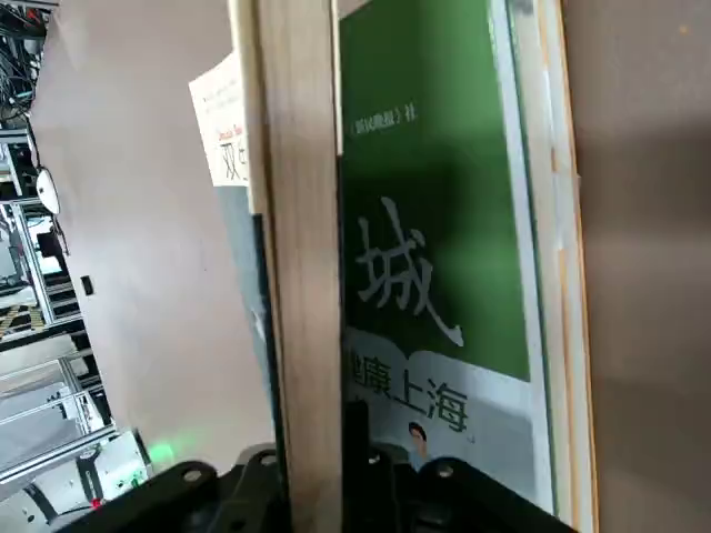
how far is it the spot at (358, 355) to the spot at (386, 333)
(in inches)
Roughly 1.0 in

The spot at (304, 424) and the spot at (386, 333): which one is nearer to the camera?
The spot at (304, 424)

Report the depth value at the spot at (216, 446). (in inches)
Roughly 22.3 in

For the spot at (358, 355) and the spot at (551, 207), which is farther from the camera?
The spot at (358, 355)

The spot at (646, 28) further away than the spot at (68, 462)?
No

